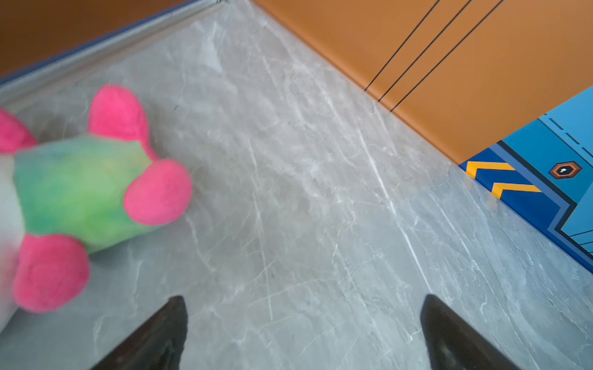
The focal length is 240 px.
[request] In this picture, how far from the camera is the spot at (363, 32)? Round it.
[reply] 44 cm
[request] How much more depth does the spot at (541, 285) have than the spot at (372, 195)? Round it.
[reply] 9 cm
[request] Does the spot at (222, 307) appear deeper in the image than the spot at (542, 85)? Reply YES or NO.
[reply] NO
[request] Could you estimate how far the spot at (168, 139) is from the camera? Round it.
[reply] 26 cm
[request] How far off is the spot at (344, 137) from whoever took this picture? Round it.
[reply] 38 cm
